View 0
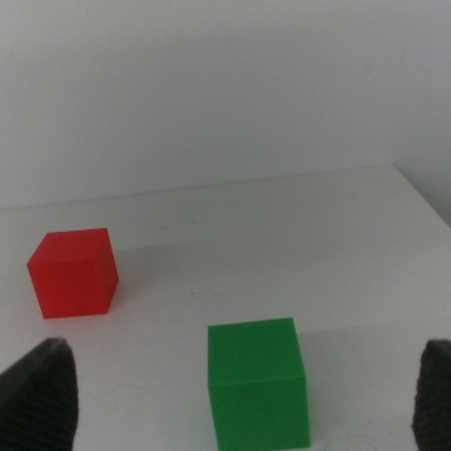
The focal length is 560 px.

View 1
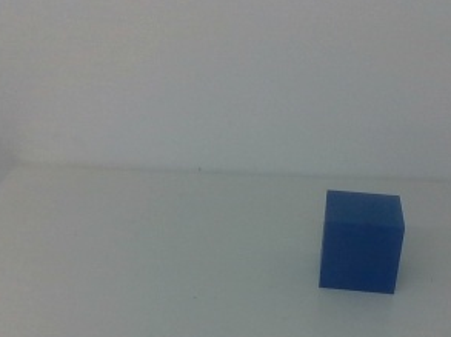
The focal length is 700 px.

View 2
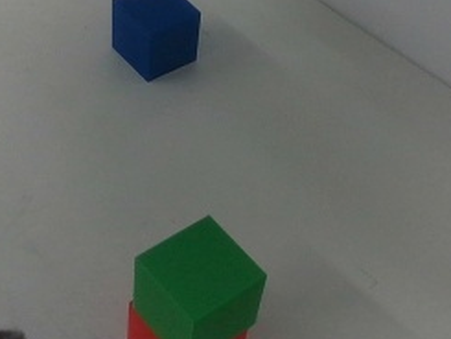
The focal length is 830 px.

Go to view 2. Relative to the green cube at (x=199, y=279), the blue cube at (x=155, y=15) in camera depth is farther.
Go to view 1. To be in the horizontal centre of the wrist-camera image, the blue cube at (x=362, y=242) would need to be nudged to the left.
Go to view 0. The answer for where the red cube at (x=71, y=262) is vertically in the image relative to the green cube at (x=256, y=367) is up.
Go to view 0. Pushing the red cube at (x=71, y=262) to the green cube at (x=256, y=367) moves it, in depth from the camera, closer
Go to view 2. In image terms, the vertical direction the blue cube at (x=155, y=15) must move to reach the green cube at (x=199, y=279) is down.
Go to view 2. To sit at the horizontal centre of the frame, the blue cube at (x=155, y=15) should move right.
